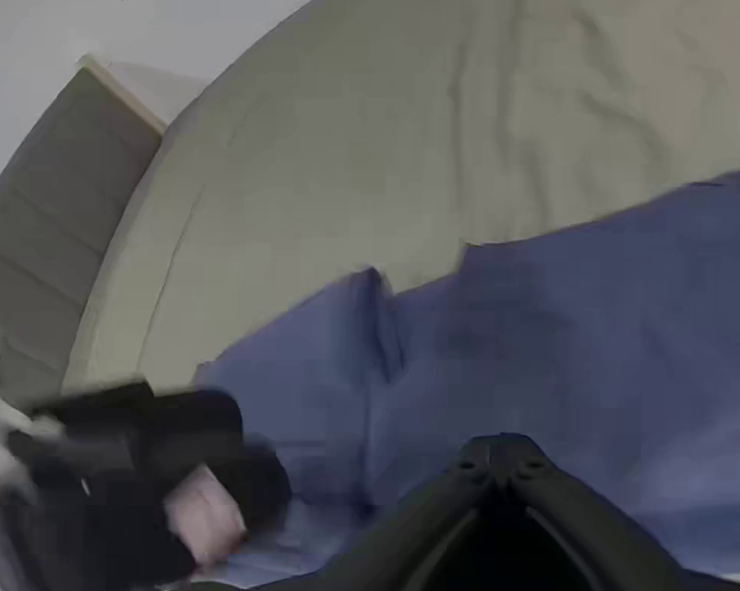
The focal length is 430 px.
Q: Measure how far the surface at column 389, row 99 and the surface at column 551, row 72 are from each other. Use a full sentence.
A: The segment joining the surface at column 389, row 99 and the surface at column 551, row 72 has a length of 6.7 inches.
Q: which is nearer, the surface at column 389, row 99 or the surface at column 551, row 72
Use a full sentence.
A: Of the two, the surface at column 389, row 99 and the surface at column 551, row 72, the one nearest the camera is the surface at column 551, row 72.
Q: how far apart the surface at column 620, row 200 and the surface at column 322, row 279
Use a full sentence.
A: distance from the surface at column 620, row 200 to the surface at column 322, row 279 is roughly 8.5 inches
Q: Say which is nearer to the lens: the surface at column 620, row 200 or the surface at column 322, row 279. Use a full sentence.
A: Between the surface at column 322, row 279 and the surface at column 620, row 200, the nearer to the camera turns out to be the surface at column 620, row 200.
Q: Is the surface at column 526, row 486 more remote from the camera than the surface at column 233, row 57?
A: no
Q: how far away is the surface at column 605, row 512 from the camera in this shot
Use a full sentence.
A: Seen from the camera, the surface at column 605, row 512 lies at a depth of 2.6 inches.
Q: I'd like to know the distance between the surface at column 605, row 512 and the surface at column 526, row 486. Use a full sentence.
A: The vector from the surface at column 605, row 512 to the surface at column 526, row 486 has a length of 0.7 inches.
